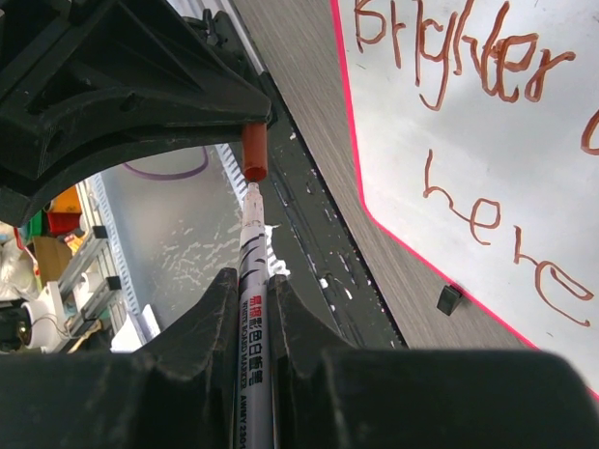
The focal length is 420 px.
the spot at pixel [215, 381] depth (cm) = 7.1
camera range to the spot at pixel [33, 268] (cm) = 283.1
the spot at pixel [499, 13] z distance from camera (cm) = 17.7
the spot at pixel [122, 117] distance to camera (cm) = 13.9
